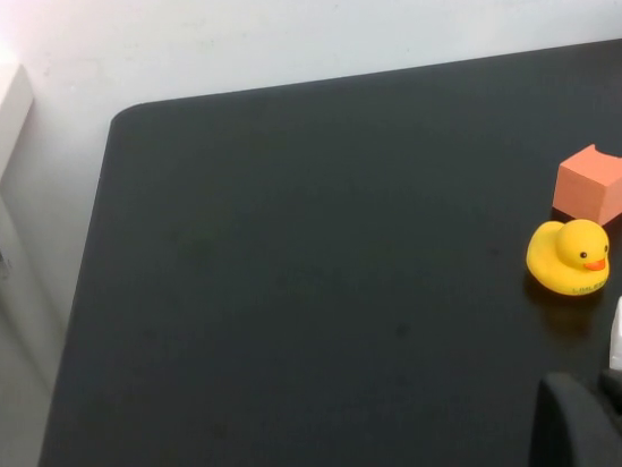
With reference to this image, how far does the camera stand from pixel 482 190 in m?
0.517

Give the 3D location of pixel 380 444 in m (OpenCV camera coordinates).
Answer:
(0.036, 0.110, 0.357)

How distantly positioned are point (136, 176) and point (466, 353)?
1.040 ft

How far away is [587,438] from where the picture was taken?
8.9 centimetres

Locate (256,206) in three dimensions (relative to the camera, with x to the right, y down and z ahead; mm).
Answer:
(-42, -20, 529)

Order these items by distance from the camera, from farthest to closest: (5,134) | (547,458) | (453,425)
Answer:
(5,134)
(453,425)
(547,458)

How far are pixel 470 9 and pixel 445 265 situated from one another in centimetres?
30.8

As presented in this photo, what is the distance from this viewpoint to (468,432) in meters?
0.358

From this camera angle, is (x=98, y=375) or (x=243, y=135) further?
(x=243, y=135)

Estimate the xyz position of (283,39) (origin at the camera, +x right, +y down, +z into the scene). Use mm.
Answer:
(-25, -182, 651)

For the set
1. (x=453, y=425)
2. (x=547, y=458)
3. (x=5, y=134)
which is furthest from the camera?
(x=5, y=134)

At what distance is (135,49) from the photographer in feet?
2.114

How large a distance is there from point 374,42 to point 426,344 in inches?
13.99

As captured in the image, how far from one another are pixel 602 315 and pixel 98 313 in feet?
1.034

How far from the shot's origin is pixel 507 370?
38.6 cm

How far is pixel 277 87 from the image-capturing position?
678mm

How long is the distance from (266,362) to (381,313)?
0.078 metres

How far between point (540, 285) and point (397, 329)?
0.322 ft

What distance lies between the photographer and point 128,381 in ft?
1.332

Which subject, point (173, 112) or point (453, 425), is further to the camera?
point (173, 112)

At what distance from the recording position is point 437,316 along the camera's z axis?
1.385 ft

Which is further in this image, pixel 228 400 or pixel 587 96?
pixel 587 96

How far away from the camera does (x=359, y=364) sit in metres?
0.399
